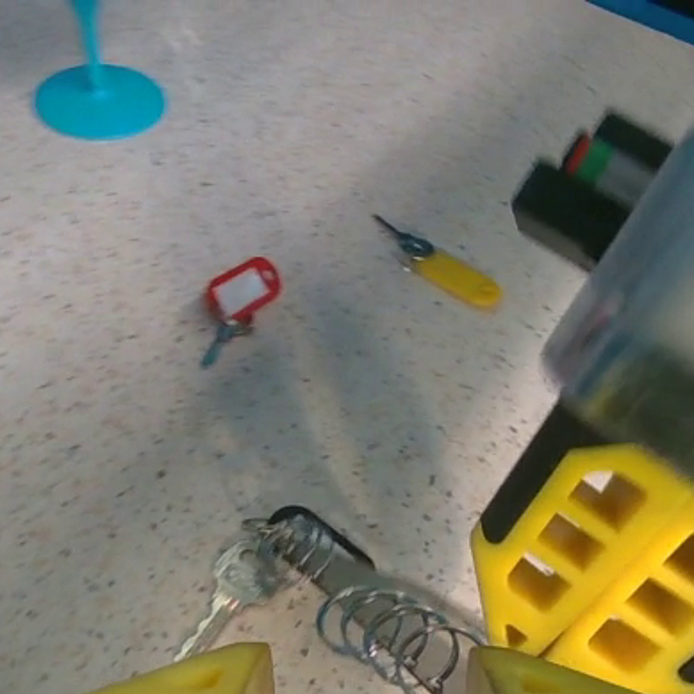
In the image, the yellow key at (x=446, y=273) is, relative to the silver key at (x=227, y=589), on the right.
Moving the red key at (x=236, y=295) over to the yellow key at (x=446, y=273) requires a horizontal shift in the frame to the right.
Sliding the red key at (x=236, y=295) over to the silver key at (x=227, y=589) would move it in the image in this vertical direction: down.
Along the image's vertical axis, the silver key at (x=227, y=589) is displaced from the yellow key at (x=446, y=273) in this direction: down.
